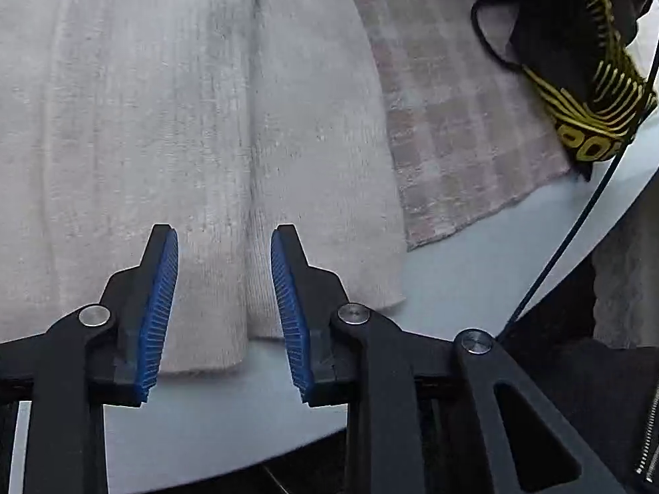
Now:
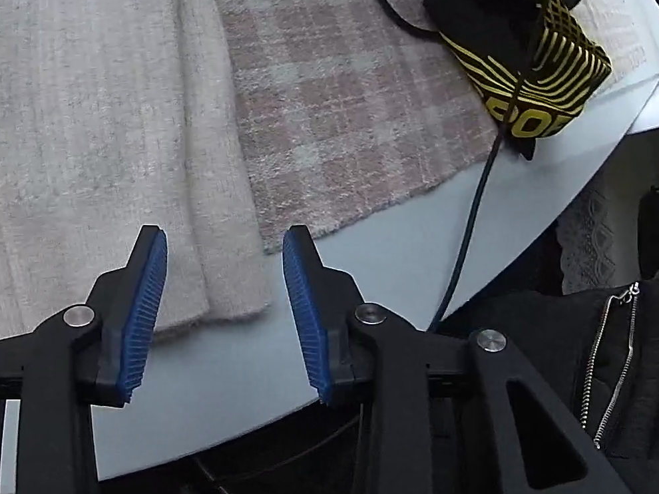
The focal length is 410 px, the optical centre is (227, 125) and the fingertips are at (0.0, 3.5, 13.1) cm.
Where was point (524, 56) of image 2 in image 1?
[588, 88]
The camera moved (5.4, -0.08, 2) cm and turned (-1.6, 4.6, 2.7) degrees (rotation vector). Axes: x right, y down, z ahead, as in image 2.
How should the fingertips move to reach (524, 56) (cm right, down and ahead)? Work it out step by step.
Same point in image 1: (588, 88)
Lens distortion: too large to triangulate
Depth ~ 21.2 cm
Right of the camera ~ 19.3 cm
Down from the camera ~ -4.5 cm
Offset = (right, down, depth) - fingertips = (19.3, -4.5, 21.2) - (0.0, 3.5, 13.1) = (19.3, -8.0, 8.1) cm
Is that point where the fingertips would close? no
